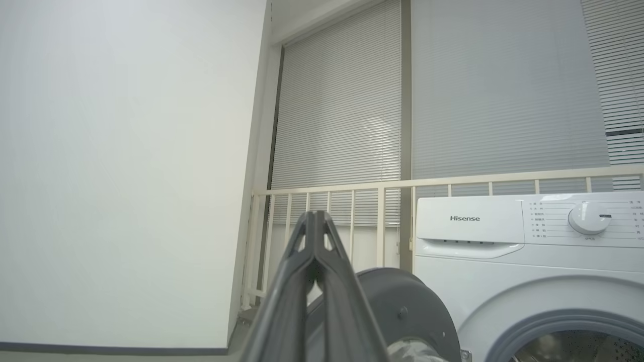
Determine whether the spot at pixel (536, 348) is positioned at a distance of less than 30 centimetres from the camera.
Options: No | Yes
No
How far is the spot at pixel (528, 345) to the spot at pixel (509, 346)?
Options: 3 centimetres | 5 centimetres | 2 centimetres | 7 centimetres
3 centimetres
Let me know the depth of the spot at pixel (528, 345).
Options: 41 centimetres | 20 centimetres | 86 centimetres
41 centimetres
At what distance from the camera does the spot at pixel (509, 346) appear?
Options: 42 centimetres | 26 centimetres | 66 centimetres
42 centimetres
